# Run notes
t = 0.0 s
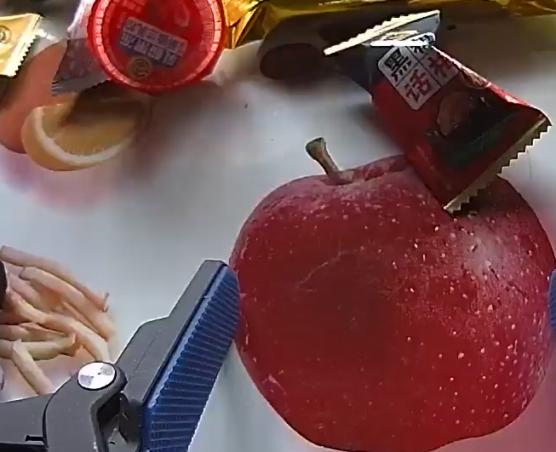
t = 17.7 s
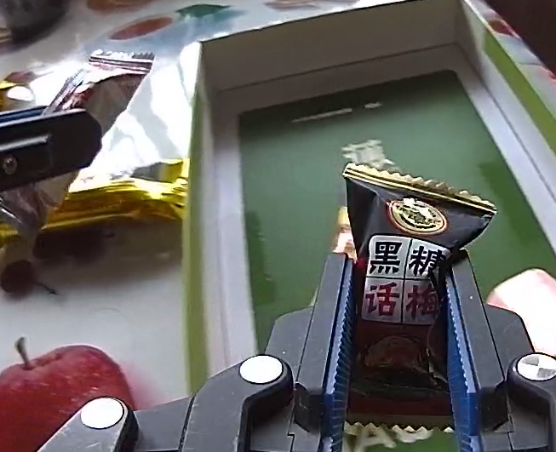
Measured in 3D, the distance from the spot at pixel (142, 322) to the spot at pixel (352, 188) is 13 centimetres.
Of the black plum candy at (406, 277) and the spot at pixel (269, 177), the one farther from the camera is the spot at pixel (269, 177).
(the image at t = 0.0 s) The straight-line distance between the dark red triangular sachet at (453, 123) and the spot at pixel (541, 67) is 5 centimetres.
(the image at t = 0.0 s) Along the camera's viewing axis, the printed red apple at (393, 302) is 12 centimetres out.
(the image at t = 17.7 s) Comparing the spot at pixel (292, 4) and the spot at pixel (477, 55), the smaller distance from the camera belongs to the spot at pixel (477, 55).
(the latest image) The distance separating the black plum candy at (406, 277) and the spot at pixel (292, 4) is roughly 30 centimetres.
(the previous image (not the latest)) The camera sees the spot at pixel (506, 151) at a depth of 13 centimetres.
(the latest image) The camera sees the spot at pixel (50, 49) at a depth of 39 centimetres.
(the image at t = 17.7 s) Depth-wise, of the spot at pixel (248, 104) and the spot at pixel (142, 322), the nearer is the spot at pixel (142, 322).
